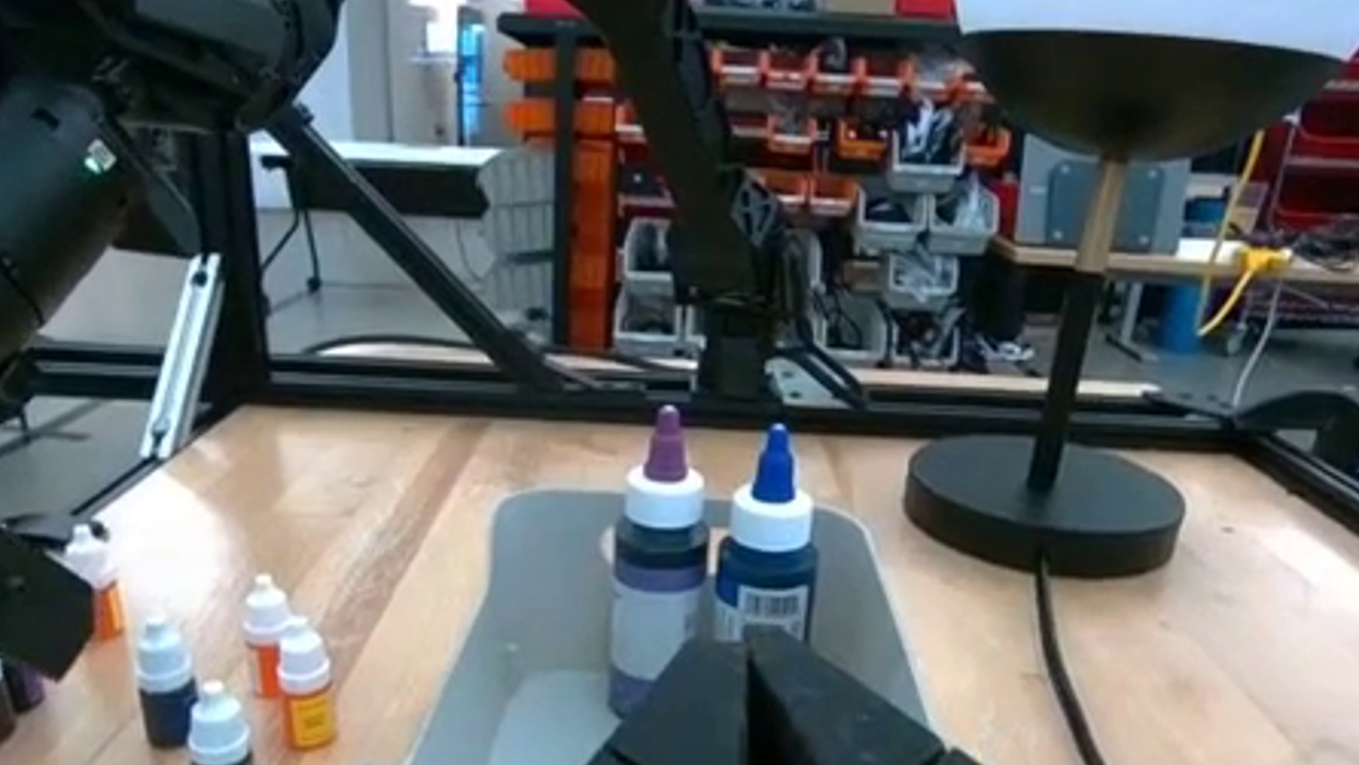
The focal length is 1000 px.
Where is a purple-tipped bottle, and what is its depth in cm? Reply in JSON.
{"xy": [662, 522], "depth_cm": 33.9}
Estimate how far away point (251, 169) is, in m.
0.67
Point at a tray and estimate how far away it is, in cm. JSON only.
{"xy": [522, 720], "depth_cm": 37.0}
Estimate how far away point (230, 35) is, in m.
0.27
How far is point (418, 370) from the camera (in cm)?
74.7
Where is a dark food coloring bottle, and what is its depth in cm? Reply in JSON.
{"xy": [217, 742], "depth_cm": 31.1}
